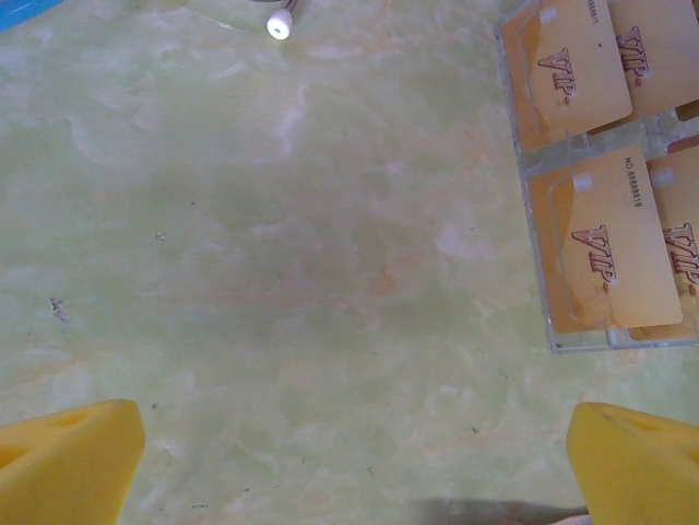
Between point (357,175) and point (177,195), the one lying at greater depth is point (357,175).
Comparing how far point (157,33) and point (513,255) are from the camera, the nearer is point (157,33).
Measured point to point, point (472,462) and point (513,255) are 10.5 centimeters apart.
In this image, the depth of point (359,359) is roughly 18.9 centimeters.
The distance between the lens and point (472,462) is 19.3 centimeters.
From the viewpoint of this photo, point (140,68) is 19.0 centimeters away.
